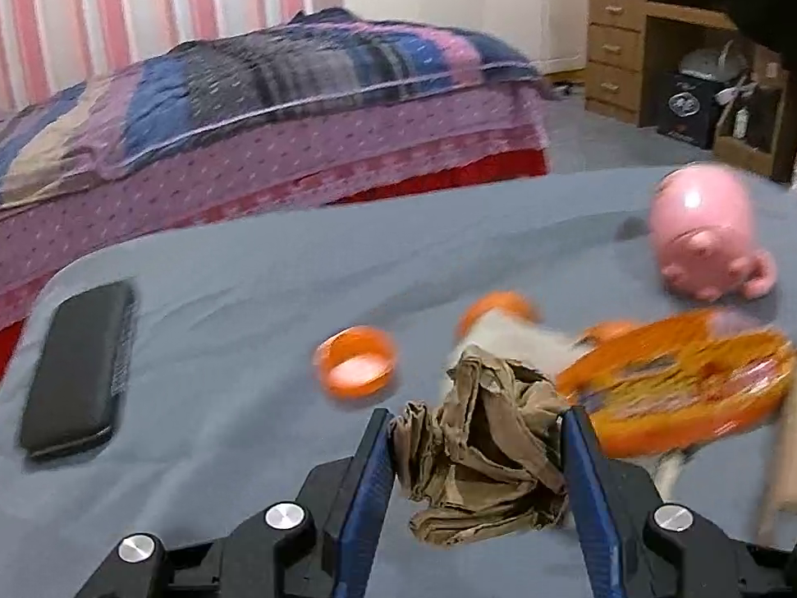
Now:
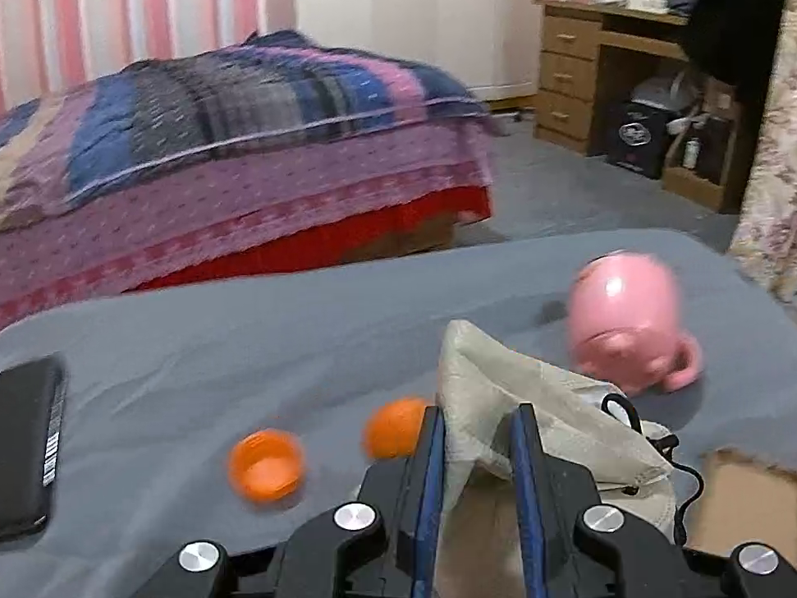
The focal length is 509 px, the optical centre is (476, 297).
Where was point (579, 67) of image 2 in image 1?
[627, 39]
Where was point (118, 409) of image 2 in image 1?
[193, 323]
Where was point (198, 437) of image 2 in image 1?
[280, 341]
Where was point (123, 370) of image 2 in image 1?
[198, 289]
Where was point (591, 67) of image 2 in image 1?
[639, 39]
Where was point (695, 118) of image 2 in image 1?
[743, 88]
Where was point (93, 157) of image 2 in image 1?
[149, 123]
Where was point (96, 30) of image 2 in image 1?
[140, 15]
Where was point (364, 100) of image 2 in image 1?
[420, 64]
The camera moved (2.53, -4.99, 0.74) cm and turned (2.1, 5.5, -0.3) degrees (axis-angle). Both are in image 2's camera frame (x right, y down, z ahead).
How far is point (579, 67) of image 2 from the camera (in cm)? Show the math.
In image 1: (627, 39)
Lens distortion: too large to triangulate
Estimated depth ≈ 219.4 cm
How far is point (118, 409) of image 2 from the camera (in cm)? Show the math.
In image 1: (193, 323)
Lens distortion: too large to triangulate
Estimated depth ≈ 28.2 cm
